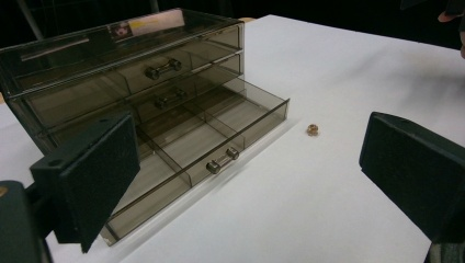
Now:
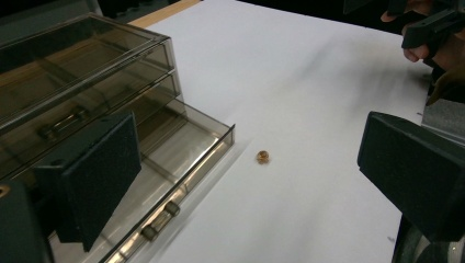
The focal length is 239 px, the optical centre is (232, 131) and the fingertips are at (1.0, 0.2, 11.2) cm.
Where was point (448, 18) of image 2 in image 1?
out of view
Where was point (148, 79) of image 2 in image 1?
[215, 56]
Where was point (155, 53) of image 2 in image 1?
[229, 32]
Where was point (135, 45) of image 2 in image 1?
[211, 25]
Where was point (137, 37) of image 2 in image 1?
[213, 21]
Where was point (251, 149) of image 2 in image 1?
[302, 125]
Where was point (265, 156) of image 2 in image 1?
[315, 129]
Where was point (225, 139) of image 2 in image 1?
[279, 111]
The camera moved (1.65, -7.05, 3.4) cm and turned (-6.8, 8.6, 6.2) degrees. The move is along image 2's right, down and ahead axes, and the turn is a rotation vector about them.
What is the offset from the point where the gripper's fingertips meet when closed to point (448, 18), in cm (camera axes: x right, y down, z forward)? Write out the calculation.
Match in image 1: out of view, so can't triangulate
Depth ~ 21.4 cm
Right of the camera ~ 19.4 cm
Down from the camera ~ -10.3 cm
From the fingertips = (right, down, depth) - fingertips = (19.4, -10.3, 21.4) - (1.0, 0.2, 11.2) = (18.4, -10.5, 10.2) cm
Is that point where the fingertips would close? no
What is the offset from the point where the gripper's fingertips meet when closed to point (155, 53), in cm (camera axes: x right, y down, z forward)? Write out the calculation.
Match in image 1: (229, 32)
Lens distortion: small
Without the rotation = (229, 32) rotated by (6.8, -8.6, -6.2) degrees = (178, -2)
Parallax in y = -2 - 53 = -55 px
Pixels from centre = -2 - 131 = -133 px
Depth = (focal length * move down - pixels from centre * move ahead) / parallax = (239 * (-7.05) - (-133) * 3.4) / (-55) = (-1684.95 - (-452.2)) / (-55) = -1232.75 / (-55) = 22.4 cm
Right of the camera = (x - centre x) * depth / focal length = (155 - 232) * 22.4 / 239 = -7.2 cm
Down from the camera = (y - centre y) * depth / focal length = (53 - 131) * 22.4 / 239 = -7.3 cm
From the fingertips = (right, down, depth) - fingertips = (-7.2, -7.3, 22.4) - (1.0, 0.2, 11.2) = (-8.2, -7.5, 11.2) cm
Is that point where the fingertips would close? no
